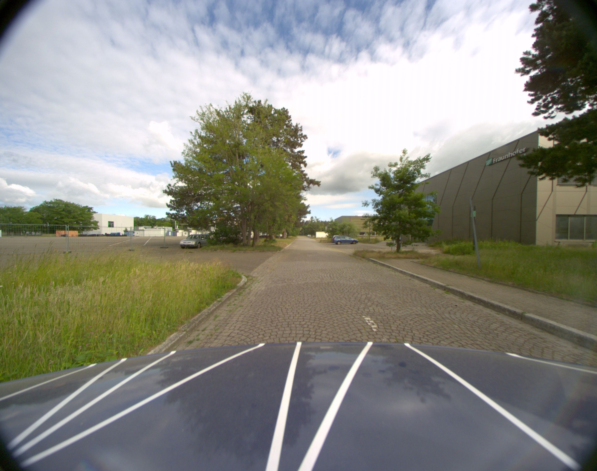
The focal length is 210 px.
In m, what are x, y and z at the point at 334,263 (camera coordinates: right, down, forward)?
(1.98, 1.48, 11.86)

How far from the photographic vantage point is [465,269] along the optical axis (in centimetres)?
822

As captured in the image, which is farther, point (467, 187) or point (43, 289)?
point (467, 187)

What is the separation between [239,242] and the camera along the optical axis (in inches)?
856

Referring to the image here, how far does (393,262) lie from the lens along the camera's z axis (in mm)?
12126

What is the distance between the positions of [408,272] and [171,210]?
87.9 ft

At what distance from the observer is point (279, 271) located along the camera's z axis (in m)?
9.54

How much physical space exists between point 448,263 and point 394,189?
7.54m

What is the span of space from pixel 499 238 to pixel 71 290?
2874 centimetres

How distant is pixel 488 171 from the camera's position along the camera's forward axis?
852 inches

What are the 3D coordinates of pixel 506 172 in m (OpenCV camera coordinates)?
(19.51, -6.13, 19.76)

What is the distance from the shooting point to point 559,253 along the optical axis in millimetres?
13984

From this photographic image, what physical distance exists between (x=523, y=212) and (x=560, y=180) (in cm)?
1322

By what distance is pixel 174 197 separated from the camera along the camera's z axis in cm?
2314

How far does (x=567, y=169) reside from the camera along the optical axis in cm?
747

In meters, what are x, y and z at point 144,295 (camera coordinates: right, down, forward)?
(-2.61, 0.97, 3.53)

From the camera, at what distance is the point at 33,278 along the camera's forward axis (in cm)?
385

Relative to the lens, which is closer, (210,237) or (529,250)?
(529,250)

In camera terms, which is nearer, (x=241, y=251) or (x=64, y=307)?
(x=64, y=307)

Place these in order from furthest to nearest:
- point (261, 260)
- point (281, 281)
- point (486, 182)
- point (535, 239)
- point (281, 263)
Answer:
point (486, 182), point (535, 239), point (261, 260), point (281, 263), point (281, 281)

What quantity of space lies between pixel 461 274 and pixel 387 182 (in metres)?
8.78

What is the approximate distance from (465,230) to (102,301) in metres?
31.2

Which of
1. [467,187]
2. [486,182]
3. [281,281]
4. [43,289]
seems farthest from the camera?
[467,187]
